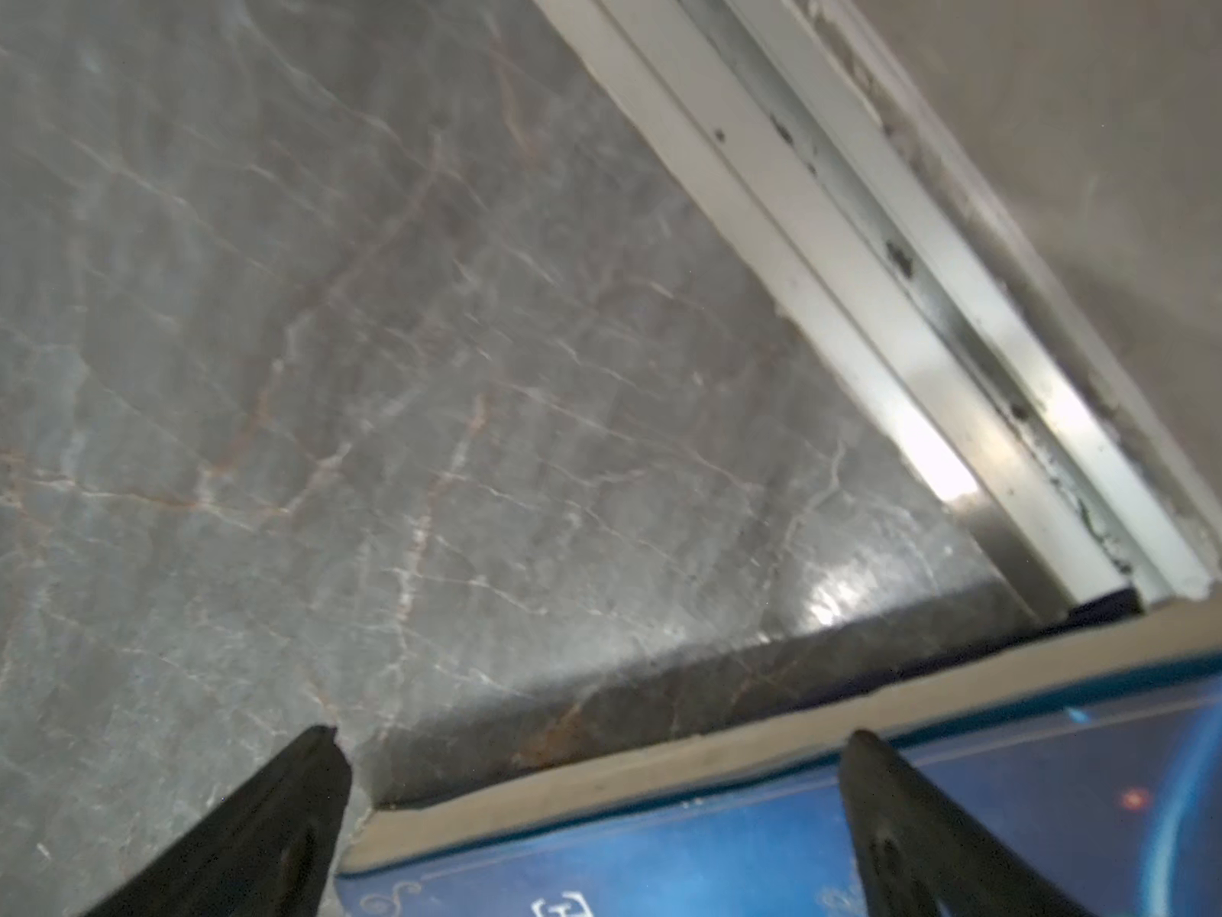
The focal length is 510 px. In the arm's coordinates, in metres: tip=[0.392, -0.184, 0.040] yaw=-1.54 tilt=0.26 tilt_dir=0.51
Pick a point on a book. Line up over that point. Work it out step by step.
Book: pixel (1139, 746)
Going straight down, the gripper lands at: (603, 652)
Gap right in the picture ≈ 0.101 m
Gap up in the picture ≈ 0.002 m
Picture right, in the arm's axes = (cos(yaw), sin(yaw)) = (cos(-1.54), sin(-1.54)) = (0.031, -1.000)
Picture up, in the arm's axes = (-sin(yaw), cos(yaw)) = (1.000, 0.031)
Move = gap right × picture right + gap up × picture up = 0.101 × (0.031, -1.000) + 0.002 × (1.000, 0.031) = (0.005, -0.101) m
New position = tip + move = (0.392, -0.184) + (0.005, -0.101) = (0.397, -0.285) m
Length of the move = √(0.005² + (-0.101)²) = 0.101 m
Lined up to begin with (within 0.02 m)? 0.101 ≥ 0.02, so no
